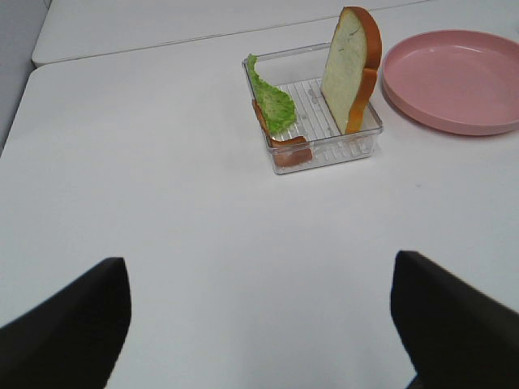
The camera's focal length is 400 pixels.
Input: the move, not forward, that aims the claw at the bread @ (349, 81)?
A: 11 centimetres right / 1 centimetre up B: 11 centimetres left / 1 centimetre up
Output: A
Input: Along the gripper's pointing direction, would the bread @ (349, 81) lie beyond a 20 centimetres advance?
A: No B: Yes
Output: B
